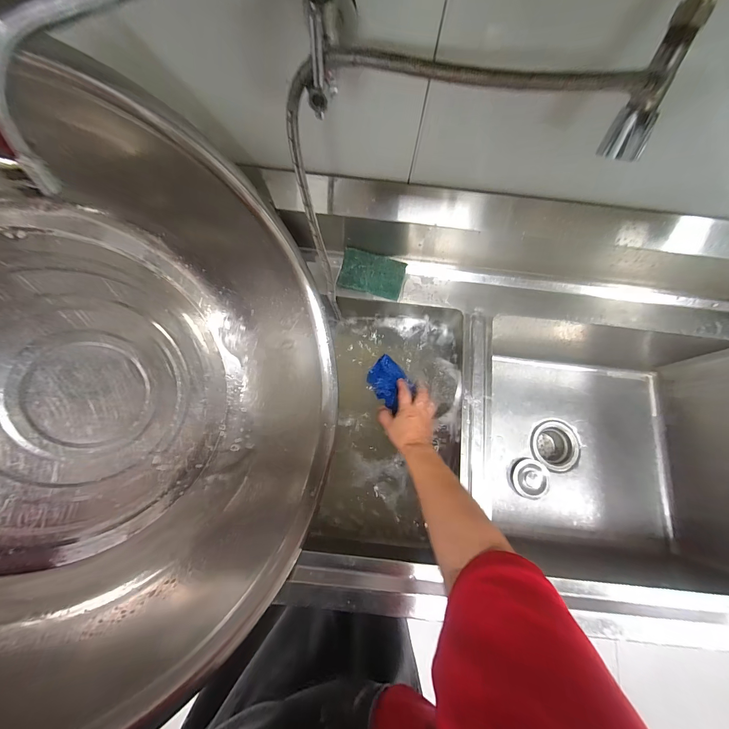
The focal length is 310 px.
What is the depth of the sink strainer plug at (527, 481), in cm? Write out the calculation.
Opposite edges: (529, 458), (529, 498)
Actual span ≈ 9.1 cm
Span in pixels = 498 - 458 = 40 px
Depth = focal length × actual span / span in pixels = 310 × 9.1 / 40 = 70.5 cm
